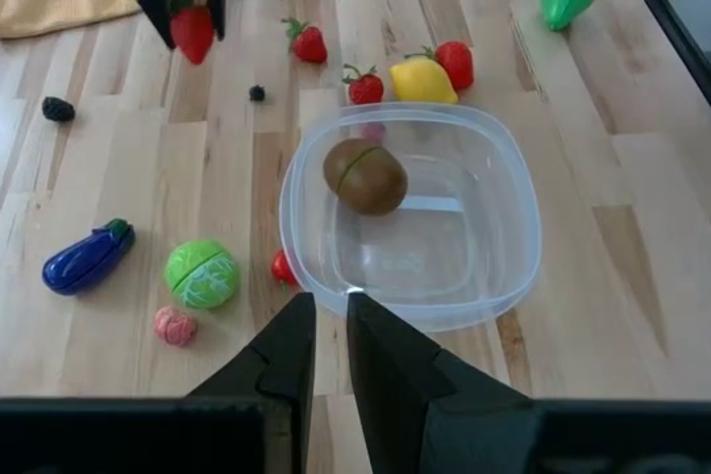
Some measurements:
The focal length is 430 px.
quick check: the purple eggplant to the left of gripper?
Yes.
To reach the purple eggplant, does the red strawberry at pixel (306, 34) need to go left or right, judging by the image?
Left.
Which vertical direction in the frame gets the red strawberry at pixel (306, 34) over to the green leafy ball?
Down.
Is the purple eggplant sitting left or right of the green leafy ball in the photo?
Left.
